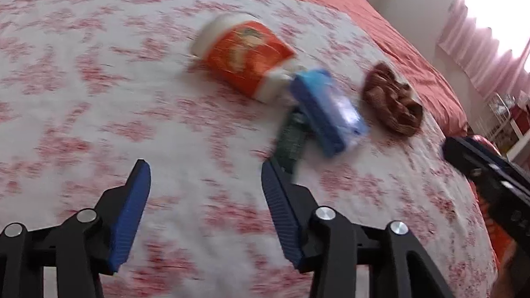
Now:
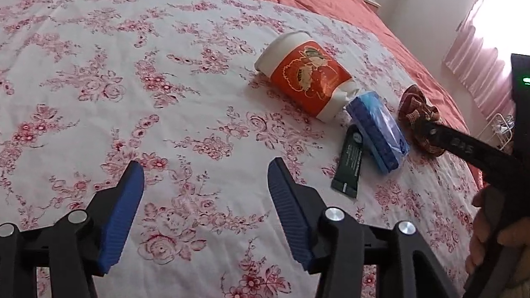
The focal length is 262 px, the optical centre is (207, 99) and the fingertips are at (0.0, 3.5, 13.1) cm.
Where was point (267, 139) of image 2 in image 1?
[193, 122]
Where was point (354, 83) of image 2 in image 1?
[298, 61]
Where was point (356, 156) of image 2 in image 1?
[297, 137]
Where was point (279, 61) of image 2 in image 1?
[212, 43]
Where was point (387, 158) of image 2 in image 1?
[332, 139]
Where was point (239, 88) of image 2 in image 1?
[173, 73]
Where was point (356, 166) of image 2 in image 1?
[296, 148]
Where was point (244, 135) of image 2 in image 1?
[168, 118]
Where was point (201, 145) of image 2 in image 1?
[123, 128]
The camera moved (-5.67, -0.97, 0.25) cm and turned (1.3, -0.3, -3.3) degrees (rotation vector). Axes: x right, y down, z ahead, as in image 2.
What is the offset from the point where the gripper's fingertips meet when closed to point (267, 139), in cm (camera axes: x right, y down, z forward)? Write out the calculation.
Same point in image 1: (193, 122)
Lens distortion: small
With the camera's turn undone = (193, 122) rotated by (-1.3, 0.3, 3.3) degrees = (193, 127)
Parallax in x = 193 − 267 = -74 px
Pixels from centre = 193 − 207 = -14 px
Depth = (focal length × move right − pixels from centre × move ahead) / parallax = (262 × (-5.67) − (-14) × 0.25) / (-74) = (-1485.54 − (-3.5)) / (-74) = -1482.04 / (-74) = 20.0 cm
Right of the camera = (x − centre x) × depth / focal length = (267 − 207) × 20.0 / 262 = 4.6 cm
Down from the camera = (y − centre y) × depth / focal length = (139 − 99) × 20.0 / 262 = 3.1 cm
Offset = (right, down, depth) − fingertips = (4.6, 3.1, 20.0) − (0.0, 3.5, 13.1) = (4.6, -0.4, 6.9) cm
Would the fingertips close on that exact spot? no
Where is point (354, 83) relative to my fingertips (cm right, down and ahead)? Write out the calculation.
Same point in image 1: (298, 61)
Lens distortion: too large to triangulate
Depth by eye ≈ 22.3 cm
Right of the camera ≈ 14.1 cm
Down from the camera ≈ -1.6 cm
Offset = (right, down, depth) − fingertips = (14.1, -1.6, 22.3) − (0.0, 3.5, 13.1) = (14.1, -5.1, 9.2) cm
Would the fingertips close on that exact spot? no
